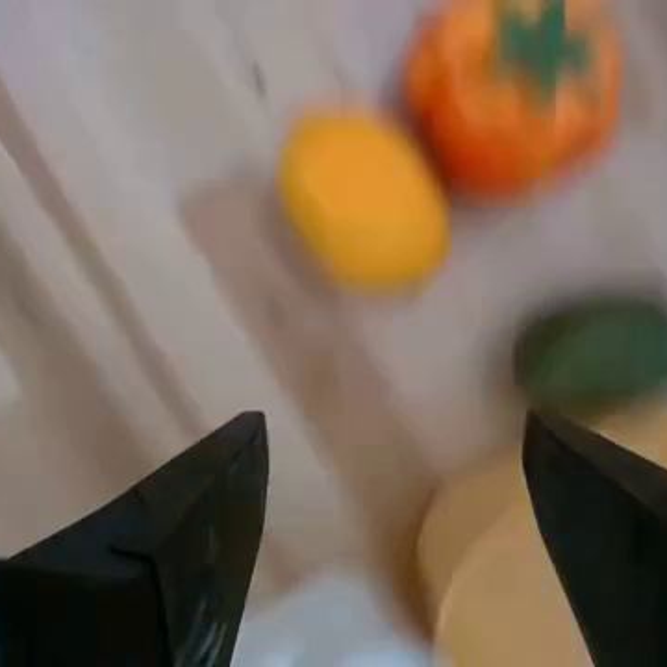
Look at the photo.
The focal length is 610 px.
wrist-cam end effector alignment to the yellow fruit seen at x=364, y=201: Left 0 cm, up 3 cm
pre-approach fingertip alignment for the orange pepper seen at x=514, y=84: Right 5 cm, up 6 cm
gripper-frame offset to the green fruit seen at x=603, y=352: Right 9 cm, down 3 cm, forward 12 cm
